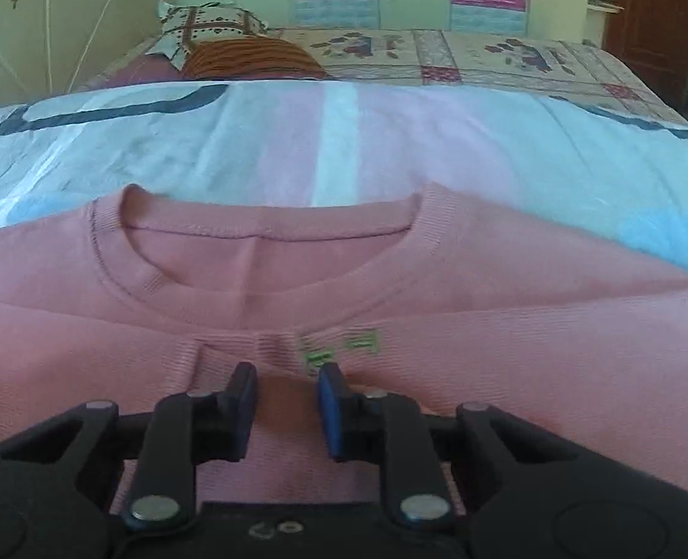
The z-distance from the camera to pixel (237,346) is 7 in.
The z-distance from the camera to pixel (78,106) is 14 in.
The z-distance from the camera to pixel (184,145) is 12 in.
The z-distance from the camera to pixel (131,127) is 13 in.
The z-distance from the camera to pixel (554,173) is 10 in.
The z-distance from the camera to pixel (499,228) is 9 in.
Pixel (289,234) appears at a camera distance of 9 in.
